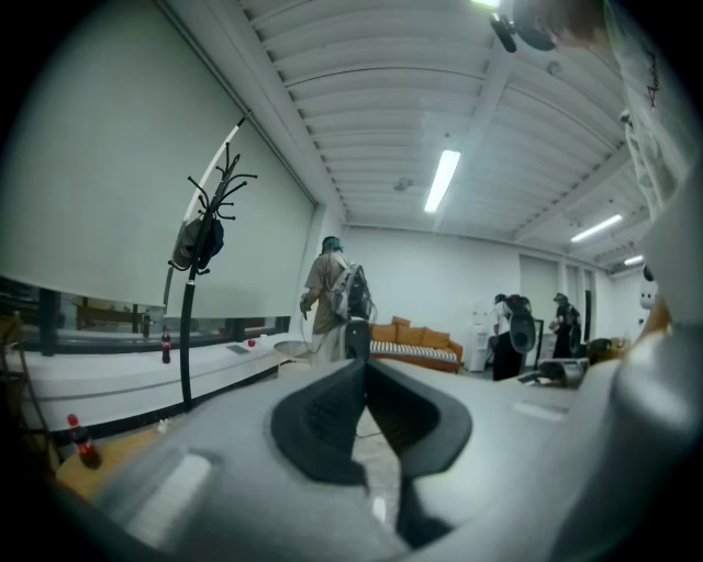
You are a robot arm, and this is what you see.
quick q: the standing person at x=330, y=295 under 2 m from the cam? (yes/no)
Yes.
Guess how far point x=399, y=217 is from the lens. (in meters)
Approximately 3.40 m.
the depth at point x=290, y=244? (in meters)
Approximately 2.19 m.
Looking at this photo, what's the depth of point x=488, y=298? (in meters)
Approximately 2.82 m.
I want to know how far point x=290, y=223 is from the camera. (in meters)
Approximately 2.13 m.
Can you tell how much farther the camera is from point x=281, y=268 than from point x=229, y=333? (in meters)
Approximately 0.58 m.
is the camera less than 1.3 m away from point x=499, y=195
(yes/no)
No.
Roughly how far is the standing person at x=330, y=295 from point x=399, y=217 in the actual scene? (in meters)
Approximately 2.82 m.
